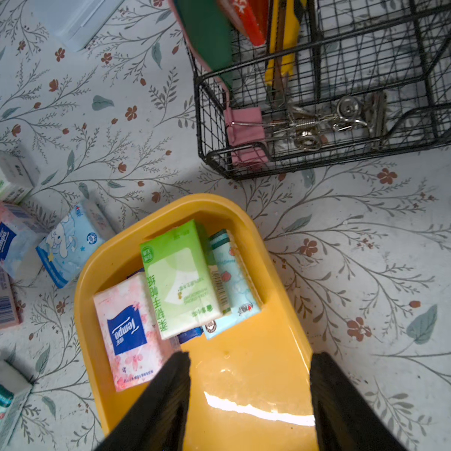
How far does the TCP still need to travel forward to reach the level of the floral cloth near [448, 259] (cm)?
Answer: 11.6 centimetres.
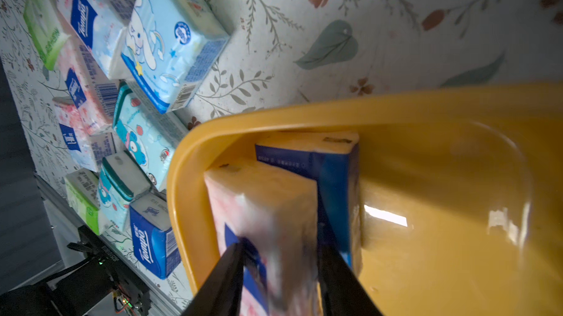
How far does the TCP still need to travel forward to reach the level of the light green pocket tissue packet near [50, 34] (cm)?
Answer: 15.0 centimetres.
